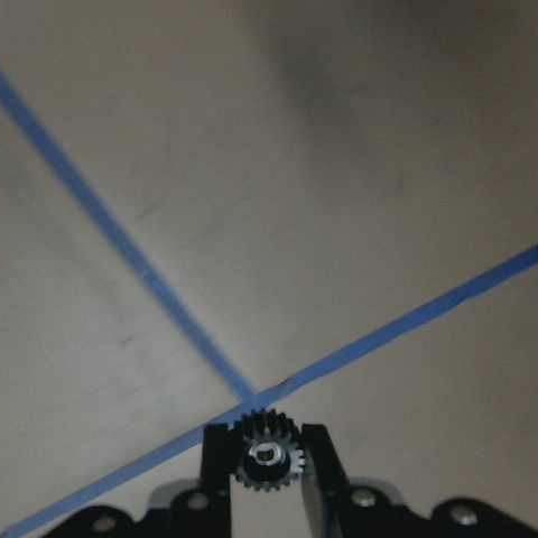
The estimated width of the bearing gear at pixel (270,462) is 0.6 inches.
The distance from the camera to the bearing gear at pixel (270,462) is 5.6 inches.
